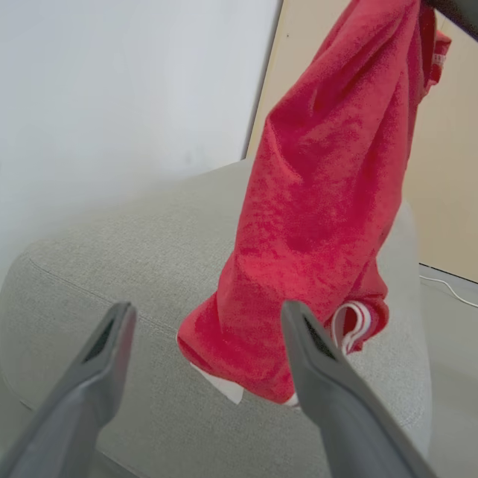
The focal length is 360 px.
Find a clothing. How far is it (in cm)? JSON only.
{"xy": [325, 185], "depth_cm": 19.8}
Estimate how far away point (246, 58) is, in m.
1.311
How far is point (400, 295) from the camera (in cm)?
50.9
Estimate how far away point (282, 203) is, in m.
0.204
